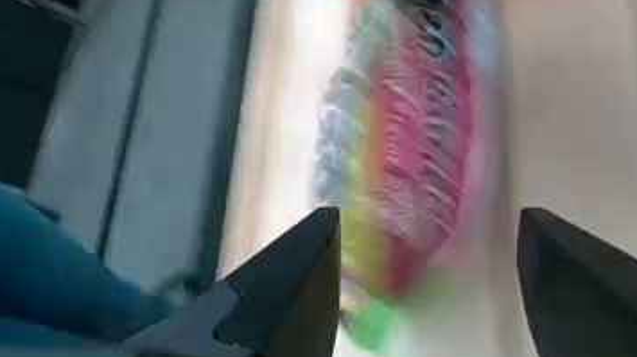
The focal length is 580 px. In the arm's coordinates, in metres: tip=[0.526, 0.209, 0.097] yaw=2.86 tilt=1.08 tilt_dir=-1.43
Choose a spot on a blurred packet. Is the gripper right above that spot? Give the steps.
Blurred packet: at (413, 149)
Going straight down, the gripper lands at: (591, 328)
Offset right in the picture ≈ -0.009 m
Offset up in the picture ≈ 0.027 m
Picture right, in the arm's axes = (cos(yaw), sin(yaw)) = (cos(2.86), sin(2.86)) = (-0.961, 0.278)
Picture up, in the arm's axes = (-sin(yaw), cos(yaw)) = (-0.278, -0.961)
Move = offset right · picture right + offset up · picture up = -0.009 · (-0.961, 0.278) + 0.027 · (-0.278, -0.961) = (0.001, -0.028) m
New position = tip + move = (0.526, 0.209) + (0.001, -0.028) = (0.527, 0.181) m
Distance to move = √(0.001² + (-0.028)²) = 0.028 m
Lined up (within 0.02 m)? 0.028 ≥ 0.02, so no
